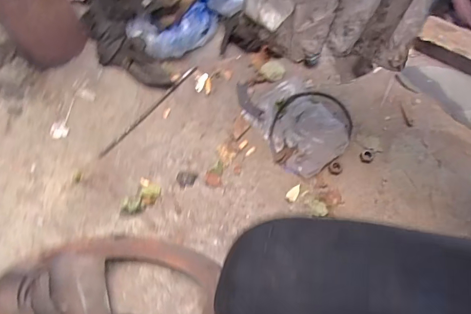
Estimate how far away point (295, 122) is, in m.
0.81
